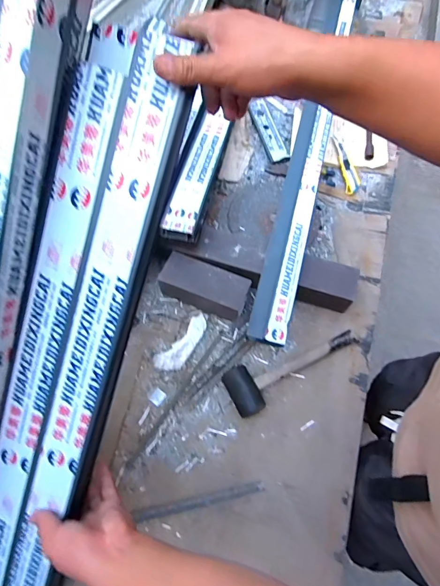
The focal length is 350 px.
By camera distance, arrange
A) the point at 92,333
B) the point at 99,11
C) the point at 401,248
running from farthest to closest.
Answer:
the point at 401,248 → the point at 99,11 → the point at 92,333

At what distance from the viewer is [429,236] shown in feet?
5.492

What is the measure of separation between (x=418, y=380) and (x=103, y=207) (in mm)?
643

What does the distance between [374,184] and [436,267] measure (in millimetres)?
936

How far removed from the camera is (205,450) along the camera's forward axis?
0.700 metres

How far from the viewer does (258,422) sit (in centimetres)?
72.2

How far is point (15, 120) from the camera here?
0.321 meters

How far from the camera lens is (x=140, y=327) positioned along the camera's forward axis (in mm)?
801

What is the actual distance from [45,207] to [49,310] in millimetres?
119

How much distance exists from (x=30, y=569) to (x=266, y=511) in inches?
15.47

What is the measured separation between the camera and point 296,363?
29.15 inches

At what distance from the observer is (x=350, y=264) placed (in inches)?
32.92

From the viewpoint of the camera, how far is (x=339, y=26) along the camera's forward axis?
1.022 meters

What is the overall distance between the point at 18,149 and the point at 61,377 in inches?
10.15

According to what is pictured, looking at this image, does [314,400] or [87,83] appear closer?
[87,83]

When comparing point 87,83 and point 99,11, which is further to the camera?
point 99,11

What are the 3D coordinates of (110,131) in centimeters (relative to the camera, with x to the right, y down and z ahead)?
(-11.5, -16.9, 36.4)

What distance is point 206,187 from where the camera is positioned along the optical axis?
0.809 meters

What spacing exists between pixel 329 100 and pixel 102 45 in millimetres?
255

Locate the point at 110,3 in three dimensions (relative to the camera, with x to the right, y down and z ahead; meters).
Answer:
(-0.362, -0.962, 1.151)

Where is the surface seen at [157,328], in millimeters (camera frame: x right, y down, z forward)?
(-145, 82, 801)

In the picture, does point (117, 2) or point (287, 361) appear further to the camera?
point (117, 2)

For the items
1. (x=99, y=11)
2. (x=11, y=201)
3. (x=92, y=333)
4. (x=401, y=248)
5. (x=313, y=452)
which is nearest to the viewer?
(x=11, y=201)
